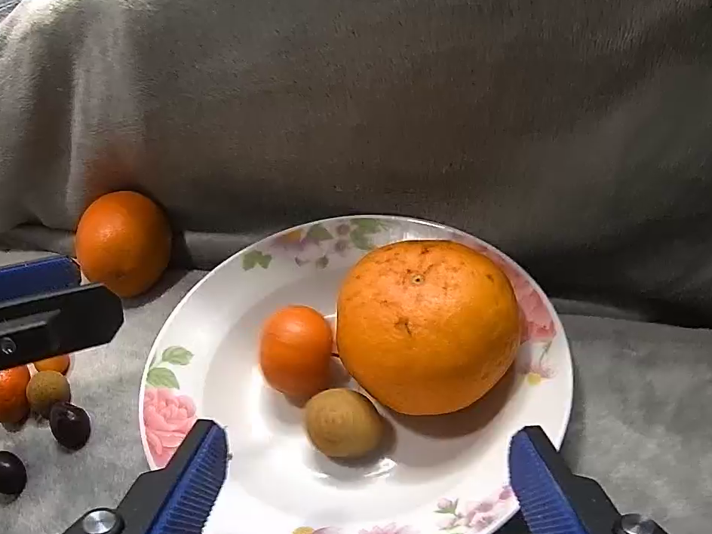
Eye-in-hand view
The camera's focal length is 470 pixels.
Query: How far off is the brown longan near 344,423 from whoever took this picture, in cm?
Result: 16.6 centimeters
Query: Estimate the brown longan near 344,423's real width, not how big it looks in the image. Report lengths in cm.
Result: 2.7 centimeters
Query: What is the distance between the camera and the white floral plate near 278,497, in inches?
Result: 6.4 inches
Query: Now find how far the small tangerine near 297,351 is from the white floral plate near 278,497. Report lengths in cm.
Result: 5.9 centimeters
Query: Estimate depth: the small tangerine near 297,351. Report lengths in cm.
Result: 18.6 centimeters
